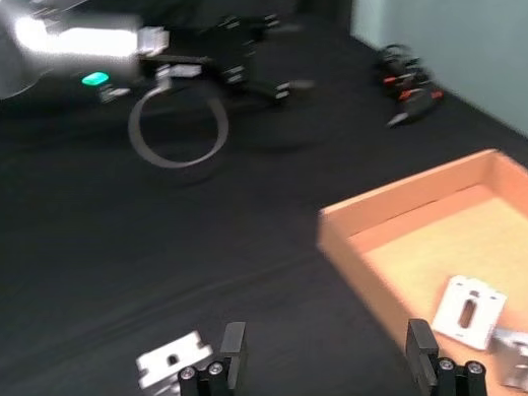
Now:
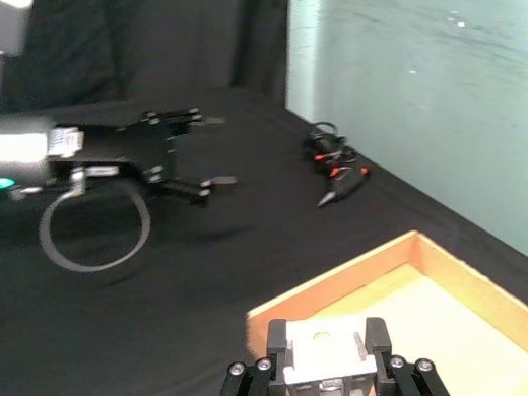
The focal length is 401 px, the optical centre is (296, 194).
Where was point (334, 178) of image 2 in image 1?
[404, 100]
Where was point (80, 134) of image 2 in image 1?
[166, 33]
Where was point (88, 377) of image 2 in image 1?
[176, 258]
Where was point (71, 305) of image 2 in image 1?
[157, 199]
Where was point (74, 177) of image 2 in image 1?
[160, 75]
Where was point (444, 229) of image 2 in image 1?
[521, 155]
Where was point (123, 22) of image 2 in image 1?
out of view
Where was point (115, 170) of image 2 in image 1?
[197, 70]
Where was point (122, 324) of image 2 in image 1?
[203, 218]
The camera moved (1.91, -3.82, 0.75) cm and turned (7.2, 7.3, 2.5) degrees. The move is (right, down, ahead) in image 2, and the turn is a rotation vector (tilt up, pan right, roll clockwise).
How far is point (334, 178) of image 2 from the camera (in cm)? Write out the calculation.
In image 1: (404, 100)
Lens distortion: small
Without the rotation = (404, 100) rotated by (-7.2, -7.3, -2.5) degrees = (346, 150)
Disparity in y = 150 − 178 = -28 px
Pixels from centre = 150 − 194 = -44 px
Depth = (focal length × move down − pixels from centre × move ahead) / disparity = (401 × (-3.82) − (-44) × 0.75) / (-28) = (-1531.82 − (-33)) / (-28) = -1498.82 / (-28) = 53.5 cm
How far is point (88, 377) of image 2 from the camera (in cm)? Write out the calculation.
In image 1: (176, 258)
Lens distortion: small
Without the rotation = (176, 258) rotated by (-7.2, -7.3, -2.5) degrees = (117, 322)
Disparity in y = 322 − 377 = -55 px
Pixels from centre = 322 − 194 = 128 px
Depth = (focal length × move down − pixels from centre × move ahead) / disparity = (401 × (-3.82) − 128 × 0.75) / (-55) = (-1531.82 − 96) / (-55) = -1627.82 / (-55) = 29.6 cm
